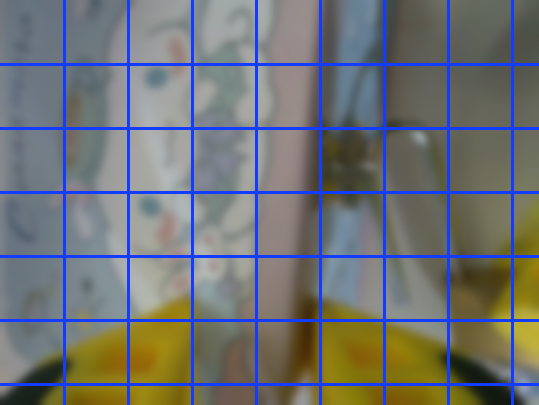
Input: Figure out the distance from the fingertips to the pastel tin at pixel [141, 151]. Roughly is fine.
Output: approximately 5 centimeters
